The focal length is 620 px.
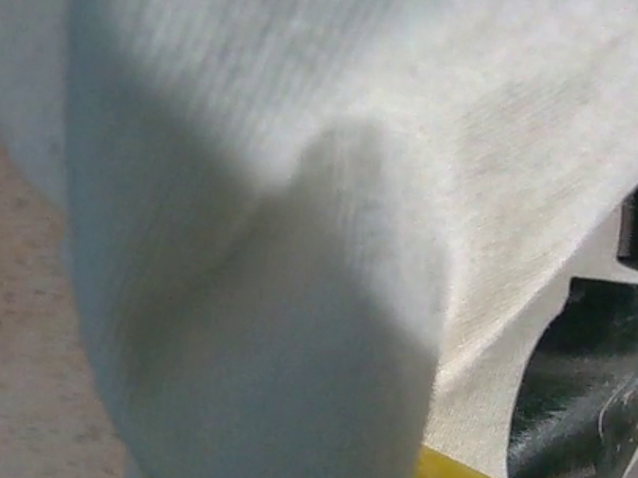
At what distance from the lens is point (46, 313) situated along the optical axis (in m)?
0.207

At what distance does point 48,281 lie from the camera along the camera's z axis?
8.10 inches

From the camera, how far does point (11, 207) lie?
0.674ft

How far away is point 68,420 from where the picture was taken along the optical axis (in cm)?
20.9

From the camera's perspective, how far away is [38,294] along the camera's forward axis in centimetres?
20.7

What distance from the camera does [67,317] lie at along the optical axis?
205 mm

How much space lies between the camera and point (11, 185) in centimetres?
20.5

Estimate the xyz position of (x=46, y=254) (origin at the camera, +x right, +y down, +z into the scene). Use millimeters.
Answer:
(-91, 5, 205)

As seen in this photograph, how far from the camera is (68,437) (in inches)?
8.27

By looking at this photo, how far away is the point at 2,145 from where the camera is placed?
0.204 m
